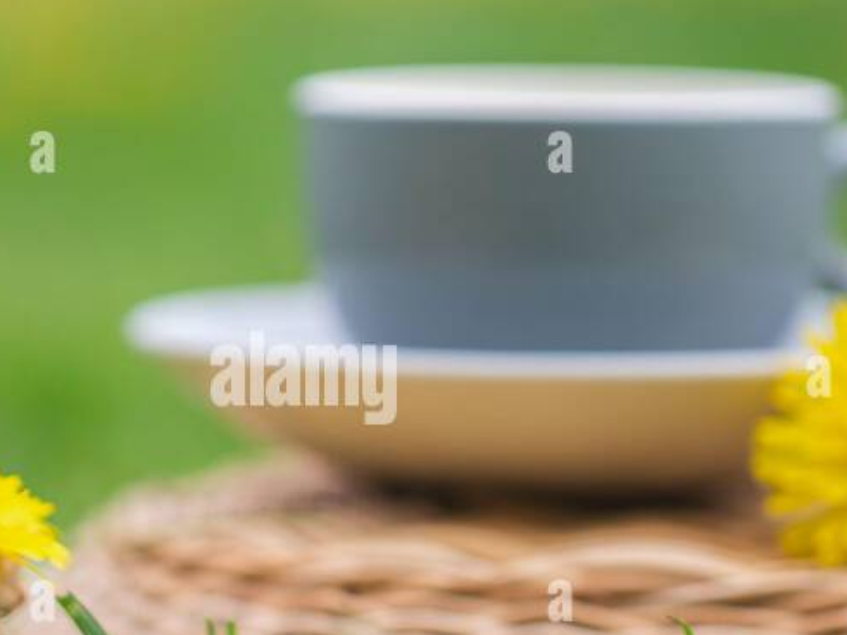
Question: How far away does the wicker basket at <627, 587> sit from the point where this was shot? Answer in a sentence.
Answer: In this image, the depth of the wicker basket at <627, 587> is roughly 56cm.

